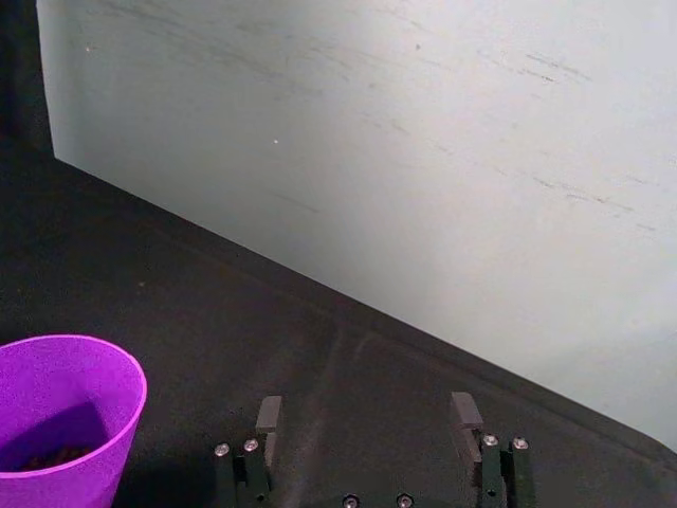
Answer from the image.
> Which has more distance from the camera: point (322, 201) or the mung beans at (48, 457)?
Point (322, 201).
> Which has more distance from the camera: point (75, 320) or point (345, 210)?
Point (345, 210).
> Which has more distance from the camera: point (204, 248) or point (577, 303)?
Point (577, 303).
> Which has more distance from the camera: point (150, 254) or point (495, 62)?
Point (495, 62).
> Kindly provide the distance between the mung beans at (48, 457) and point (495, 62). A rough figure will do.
627 millimetres.
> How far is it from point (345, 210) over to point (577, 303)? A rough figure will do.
396 millimetres.
